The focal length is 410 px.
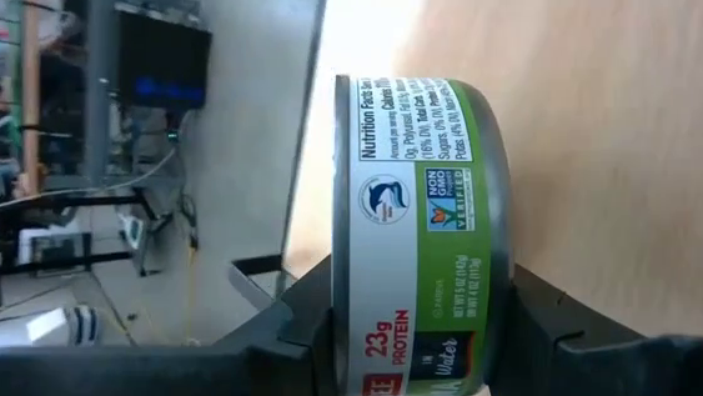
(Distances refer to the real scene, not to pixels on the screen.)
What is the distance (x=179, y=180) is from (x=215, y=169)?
0.543m

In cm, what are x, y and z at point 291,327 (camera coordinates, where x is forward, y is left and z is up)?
(6.4, 0.9, -2.0)

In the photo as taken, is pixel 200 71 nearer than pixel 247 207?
No

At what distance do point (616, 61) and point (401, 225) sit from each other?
0.290 ft

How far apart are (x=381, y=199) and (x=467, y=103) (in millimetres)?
32

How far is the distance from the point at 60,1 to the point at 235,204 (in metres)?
1.405

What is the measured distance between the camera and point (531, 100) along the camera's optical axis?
0.129 m

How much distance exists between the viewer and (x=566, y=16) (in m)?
0.120

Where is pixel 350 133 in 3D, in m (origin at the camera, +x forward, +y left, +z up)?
(0.080, 0.000, 0.013)

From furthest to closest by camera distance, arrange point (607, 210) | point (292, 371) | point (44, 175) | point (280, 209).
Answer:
point (44, 175) → point (280, 209) → point (607, 210) → point (292, 371)

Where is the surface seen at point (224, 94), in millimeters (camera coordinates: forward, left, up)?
(2374, 733, 600)

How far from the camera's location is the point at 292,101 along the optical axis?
1.900m

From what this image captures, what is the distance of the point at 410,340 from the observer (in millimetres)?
76

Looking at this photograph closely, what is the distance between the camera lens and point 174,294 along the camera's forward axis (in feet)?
9.991

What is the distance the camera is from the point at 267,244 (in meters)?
2.125

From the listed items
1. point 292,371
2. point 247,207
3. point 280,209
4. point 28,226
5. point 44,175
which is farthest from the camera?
point 28,226

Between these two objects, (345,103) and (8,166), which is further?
(8,166)

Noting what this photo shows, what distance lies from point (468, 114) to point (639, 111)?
60 mm

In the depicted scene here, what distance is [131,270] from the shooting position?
3.652 m

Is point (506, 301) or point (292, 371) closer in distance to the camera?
point (292, 371)

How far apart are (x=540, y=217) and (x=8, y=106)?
3.087 m

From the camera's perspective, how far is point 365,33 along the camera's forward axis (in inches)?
7.14

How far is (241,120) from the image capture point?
224.0 cm
